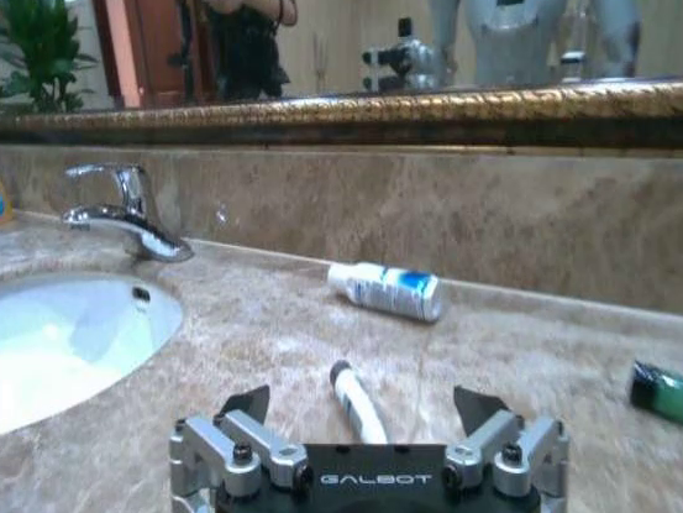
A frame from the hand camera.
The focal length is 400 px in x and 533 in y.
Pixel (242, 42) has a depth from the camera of 60.0 in.
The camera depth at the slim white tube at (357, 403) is 12.1 in.
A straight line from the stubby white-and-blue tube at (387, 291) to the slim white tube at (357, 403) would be 6.3 in long.
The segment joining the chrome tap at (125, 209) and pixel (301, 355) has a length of 15.8 in.
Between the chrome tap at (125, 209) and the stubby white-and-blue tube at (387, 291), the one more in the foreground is the stubby white-and-blue tube.
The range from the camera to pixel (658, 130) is 15.3 in.
